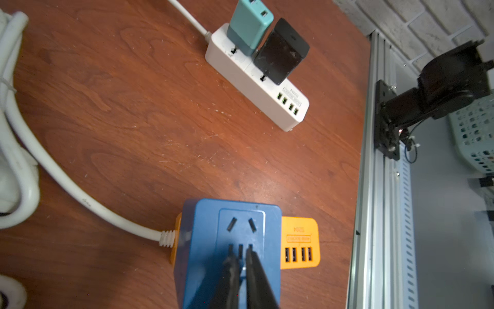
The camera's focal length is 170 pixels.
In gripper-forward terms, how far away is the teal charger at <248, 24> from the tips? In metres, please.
0.177 metres

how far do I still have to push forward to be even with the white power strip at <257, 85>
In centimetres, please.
17.4 centimetres

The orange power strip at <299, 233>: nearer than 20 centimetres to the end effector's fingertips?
Yes

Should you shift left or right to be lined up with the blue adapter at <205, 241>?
Left

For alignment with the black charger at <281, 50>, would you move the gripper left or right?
Right

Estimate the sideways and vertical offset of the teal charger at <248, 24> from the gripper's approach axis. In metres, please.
0.005 metres right / 0.126 metres up

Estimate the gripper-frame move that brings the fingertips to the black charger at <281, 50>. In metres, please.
0.043 metres right / 0.101 metres up / 0.167 metres forward

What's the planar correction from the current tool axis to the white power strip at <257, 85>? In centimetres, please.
1.7 centimetres right / 6.5 centimetres up

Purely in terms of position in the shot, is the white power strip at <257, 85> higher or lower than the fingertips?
Higher

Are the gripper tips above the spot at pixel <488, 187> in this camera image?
No

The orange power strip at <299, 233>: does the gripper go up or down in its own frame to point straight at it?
Down

